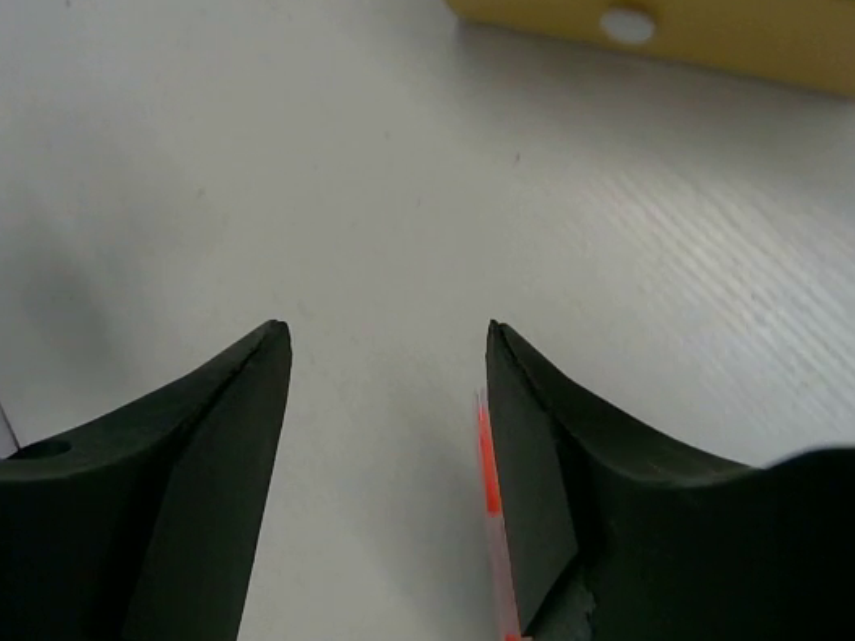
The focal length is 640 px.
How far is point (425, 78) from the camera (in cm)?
32.6
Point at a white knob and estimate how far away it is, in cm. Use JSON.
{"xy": [628, 26], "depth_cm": 24.8}
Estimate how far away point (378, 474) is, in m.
0.305
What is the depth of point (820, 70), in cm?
23.7
